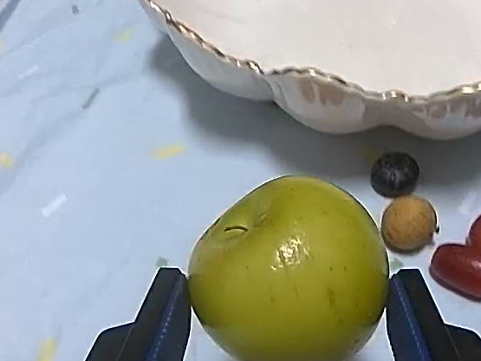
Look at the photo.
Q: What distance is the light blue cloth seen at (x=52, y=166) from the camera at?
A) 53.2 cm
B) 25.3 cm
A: B
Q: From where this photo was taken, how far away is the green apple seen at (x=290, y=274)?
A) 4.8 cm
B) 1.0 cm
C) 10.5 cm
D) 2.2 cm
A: C
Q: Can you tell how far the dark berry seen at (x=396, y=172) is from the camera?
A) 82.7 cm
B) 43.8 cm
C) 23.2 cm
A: C
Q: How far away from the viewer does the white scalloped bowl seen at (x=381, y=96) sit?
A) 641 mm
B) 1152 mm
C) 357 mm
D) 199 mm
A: D
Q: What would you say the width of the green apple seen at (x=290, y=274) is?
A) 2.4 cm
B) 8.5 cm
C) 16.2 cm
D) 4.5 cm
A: D
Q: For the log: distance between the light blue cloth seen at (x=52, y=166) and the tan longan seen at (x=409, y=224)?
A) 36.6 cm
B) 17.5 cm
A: B
